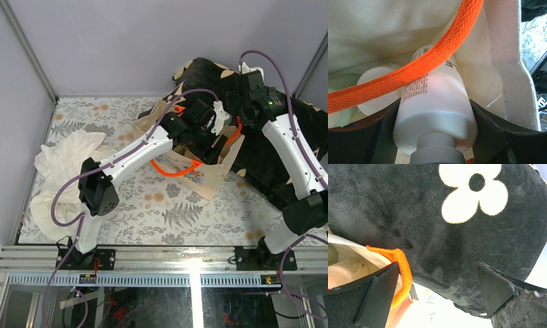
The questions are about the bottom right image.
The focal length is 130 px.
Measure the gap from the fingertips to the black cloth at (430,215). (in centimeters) 6.6
